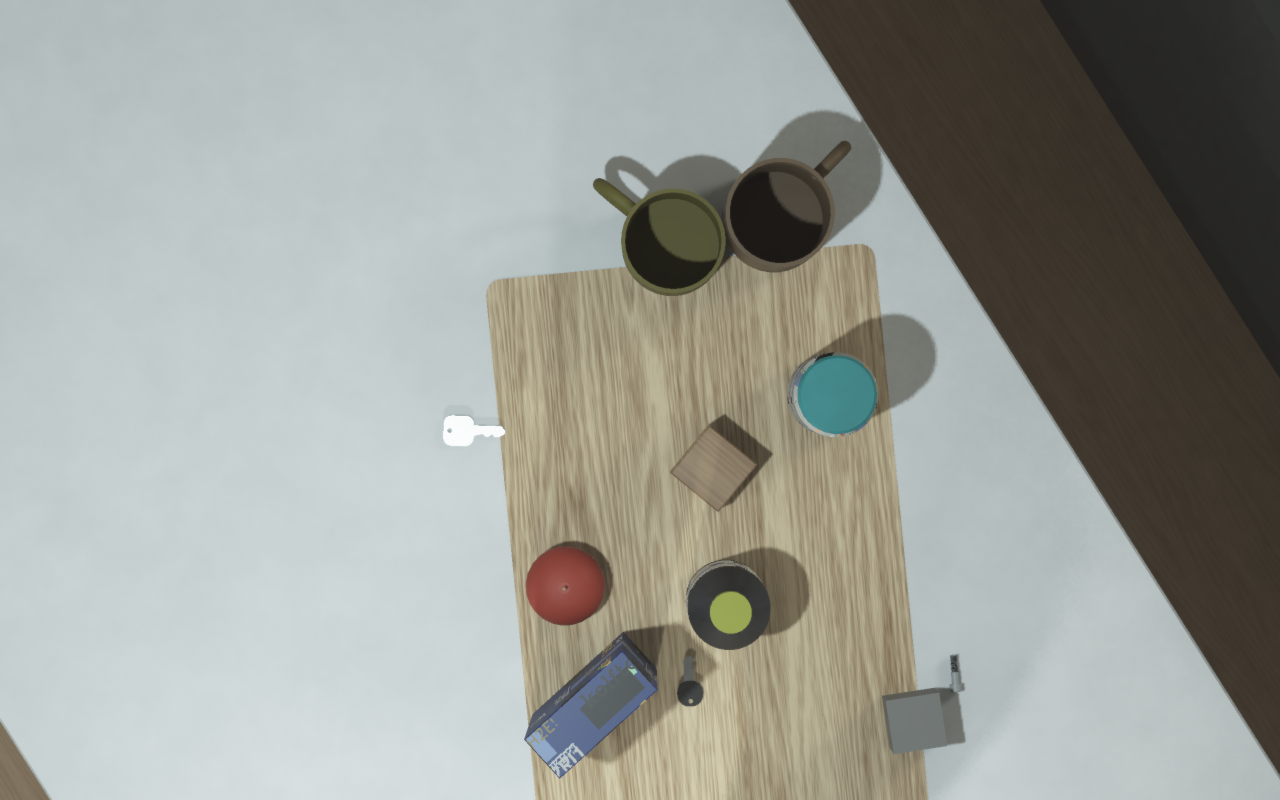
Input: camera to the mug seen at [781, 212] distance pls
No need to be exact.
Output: 2.5 m
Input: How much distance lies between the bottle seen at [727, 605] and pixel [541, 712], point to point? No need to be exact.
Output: 0.2 m
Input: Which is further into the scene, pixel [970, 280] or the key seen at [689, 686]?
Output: pixel [970, 280]
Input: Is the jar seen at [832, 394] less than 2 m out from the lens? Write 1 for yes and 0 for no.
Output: 0
